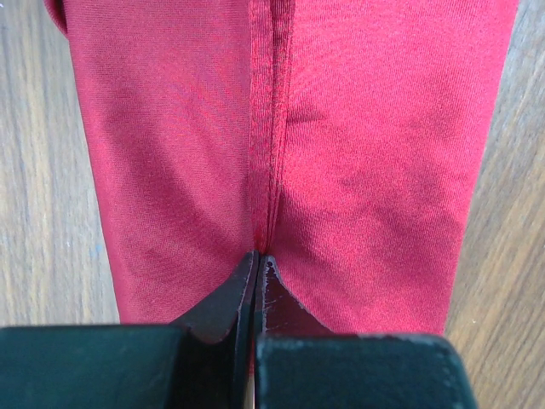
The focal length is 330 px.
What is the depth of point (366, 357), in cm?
3.2
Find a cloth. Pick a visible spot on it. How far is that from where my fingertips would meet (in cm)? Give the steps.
Where the fingertips would meet: at (259, 262), depth ~ 14.8 cm
Cloth: at (309, 132), depth ~ 13.0 cm
Forward = object depth - fingertip depth = 13.0 - 14.8 = -1.8 cm
Right of the fingertips ~ 2.1 cm
Down from the fingertips ~ -5.4 cm
Straight-line distance = sqrt(forward**2 + right**2 + down**2) = sqrt((-1.8)**2 + 2.1**2 + (-5.4)**2) = 6.1 cm
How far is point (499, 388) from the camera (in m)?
0.174
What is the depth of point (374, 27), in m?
0.116
